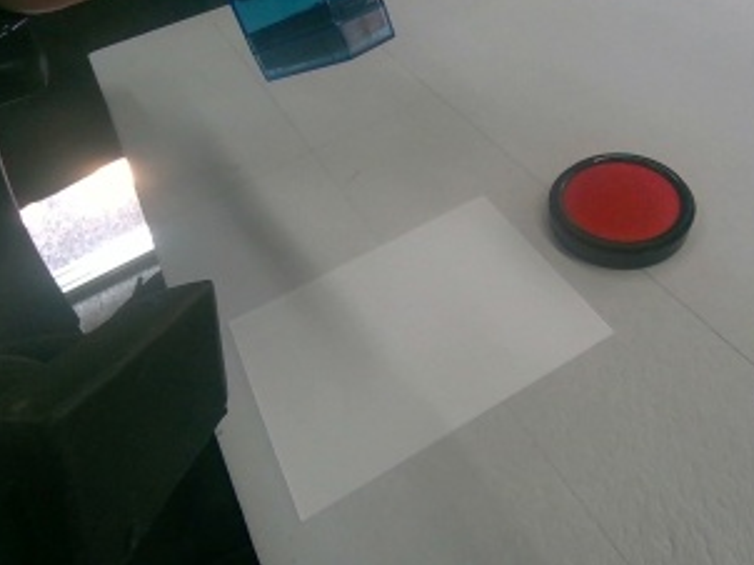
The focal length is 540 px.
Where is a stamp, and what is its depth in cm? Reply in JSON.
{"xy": [305, 13], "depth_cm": 16.0}
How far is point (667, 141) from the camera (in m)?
0.30
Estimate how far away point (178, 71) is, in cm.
42.0
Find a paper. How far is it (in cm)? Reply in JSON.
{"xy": [413, 336], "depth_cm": 24.7}
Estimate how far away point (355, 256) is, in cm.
28.1
